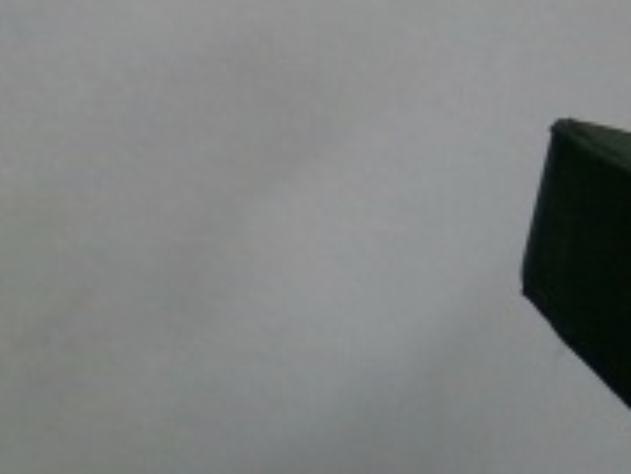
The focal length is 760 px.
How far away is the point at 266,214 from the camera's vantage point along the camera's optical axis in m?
0.178

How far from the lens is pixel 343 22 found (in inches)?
7.48

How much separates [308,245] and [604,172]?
0.303 feet

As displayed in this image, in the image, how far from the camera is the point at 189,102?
0.582 ft

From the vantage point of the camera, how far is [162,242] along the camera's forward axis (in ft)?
0.560

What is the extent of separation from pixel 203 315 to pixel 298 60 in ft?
0.216

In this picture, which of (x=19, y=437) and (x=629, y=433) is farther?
(x=629, y=433)

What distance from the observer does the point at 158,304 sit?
16.8cm

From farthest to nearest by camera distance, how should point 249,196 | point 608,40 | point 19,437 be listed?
1. point 608,40
2. point 249,196
3. point 19,437

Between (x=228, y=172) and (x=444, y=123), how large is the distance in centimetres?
5.5

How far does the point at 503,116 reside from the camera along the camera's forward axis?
19.6 cm

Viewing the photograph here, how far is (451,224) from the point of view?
0.188 m

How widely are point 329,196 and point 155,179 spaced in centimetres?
4.1

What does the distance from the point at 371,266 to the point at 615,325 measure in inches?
3.56

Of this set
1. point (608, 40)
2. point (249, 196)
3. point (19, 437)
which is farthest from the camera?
point (608, 40)

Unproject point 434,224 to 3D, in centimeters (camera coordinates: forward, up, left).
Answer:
(18.7, 0.3, -2.7)

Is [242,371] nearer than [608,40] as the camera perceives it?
Yes

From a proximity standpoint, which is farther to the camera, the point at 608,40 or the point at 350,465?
the point at 608,40

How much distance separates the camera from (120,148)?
172mm

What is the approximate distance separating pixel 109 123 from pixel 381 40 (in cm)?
7.0

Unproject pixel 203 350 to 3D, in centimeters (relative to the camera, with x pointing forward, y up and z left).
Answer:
(16.9, -2.5, 2.5)

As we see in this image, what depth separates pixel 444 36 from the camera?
0.642 feet

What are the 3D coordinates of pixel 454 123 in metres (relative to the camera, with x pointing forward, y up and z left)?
(0.193, 0.028, -0.033)
